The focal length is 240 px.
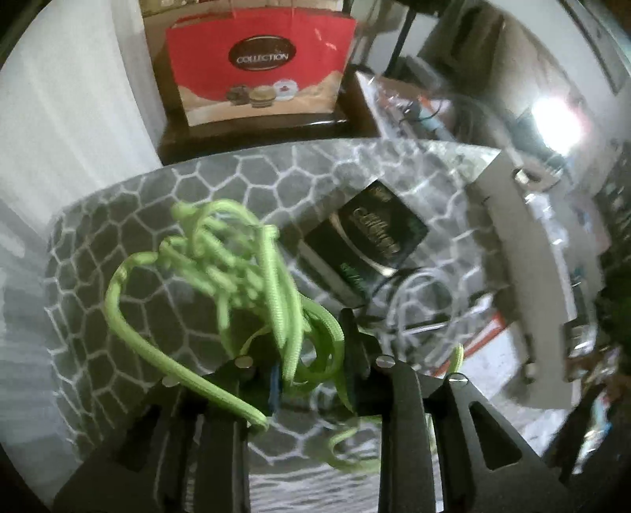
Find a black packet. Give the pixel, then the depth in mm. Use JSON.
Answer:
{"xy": [375, 241], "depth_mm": 142}

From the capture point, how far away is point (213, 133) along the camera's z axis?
435 mm

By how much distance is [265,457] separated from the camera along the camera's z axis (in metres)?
0.110

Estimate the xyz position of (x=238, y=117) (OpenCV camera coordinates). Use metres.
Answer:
(-0.161, -0.295, 0.448)

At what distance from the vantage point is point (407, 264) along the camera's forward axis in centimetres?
17.0

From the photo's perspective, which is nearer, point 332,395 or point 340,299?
point 332,395

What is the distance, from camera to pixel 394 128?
0.470m

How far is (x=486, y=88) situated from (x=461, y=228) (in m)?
0.640

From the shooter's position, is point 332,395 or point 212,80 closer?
point 332,395

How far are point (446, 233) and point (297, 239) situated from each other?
0.127 metres

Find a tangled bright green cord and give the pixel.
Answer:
[252, 272]

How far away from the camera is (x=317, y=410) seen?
0.414ft

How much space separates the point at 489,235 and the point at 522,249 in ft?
0.133

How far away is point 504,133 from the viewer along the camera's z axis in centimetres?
42.2

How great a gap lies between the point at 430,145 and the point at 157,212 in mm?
270

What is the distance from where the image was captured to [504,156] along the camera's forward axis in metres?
0.171

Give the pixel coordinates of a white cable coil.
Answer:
[418,300]

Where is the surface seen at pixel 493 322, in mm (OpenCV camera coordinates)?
(157, 59, 162)

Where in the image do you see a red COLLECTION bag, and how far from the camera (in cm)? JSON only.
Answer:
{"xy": [260, 67], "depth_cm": 34.4}

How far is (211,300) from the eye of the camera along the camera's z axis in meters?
0.143

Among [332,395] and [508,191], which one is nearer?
[332,395]
